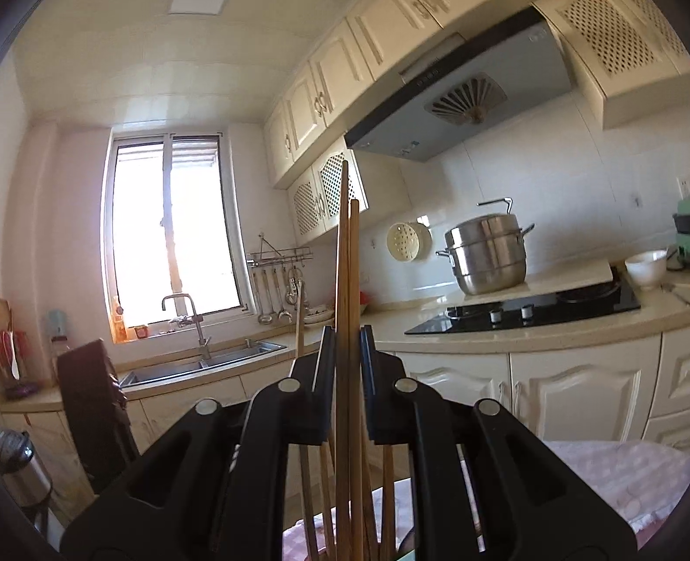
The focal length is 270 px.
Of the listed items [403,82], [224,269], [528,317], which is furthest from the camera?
[224,269]

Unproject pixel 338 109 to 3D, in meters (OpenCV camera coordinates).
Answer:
(-0.034, -0.794, 1.082)

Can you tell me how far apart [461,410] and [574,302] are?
2.611 feet

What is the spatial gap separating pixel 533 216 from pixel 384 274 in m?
0.967

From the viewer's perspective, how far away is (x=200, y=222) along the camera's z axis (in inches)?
61.95

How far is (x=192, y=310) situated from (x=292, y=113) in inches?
51.55

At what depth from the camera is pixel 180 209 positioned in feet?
4.896

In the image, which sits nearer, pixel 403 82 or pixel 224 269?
pixel 403 82

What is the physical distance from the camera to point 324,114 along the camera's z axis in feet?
3.831

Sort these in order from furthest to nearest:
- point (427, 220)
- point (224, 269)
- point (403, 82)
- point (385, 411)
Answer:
point (224, 269)
point (427, 220)
point (403, 82)
point (385, 411)

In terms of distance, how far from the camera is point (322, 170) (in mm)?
1462

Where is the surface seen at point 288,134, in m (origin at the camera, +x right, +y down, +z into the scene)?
(-0.355, -0.899, 1.478)

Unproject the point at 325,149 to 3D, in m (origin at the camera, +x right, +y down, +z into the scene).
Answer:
(-0.114, -0.733, 1.392)

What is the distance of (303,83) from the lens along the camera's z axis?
4.142 feet

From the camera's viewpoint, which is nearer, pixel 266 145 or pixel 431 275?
pixel 431 275

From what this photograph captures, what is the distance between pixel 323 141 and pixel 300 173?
383 millimetres

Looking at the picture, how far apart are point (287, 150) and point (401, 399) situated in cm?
171.4

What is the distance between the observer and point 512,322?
638 mm

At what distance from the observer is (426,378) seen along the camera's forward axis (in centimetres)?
79.0

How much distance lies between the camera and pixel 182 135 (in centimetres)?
149.4

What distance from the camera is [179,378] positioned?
842 millimetres

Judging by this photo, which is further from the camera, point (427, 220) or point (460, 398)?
point (427, 220)

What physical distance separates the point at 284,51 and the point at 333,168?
81.5cm
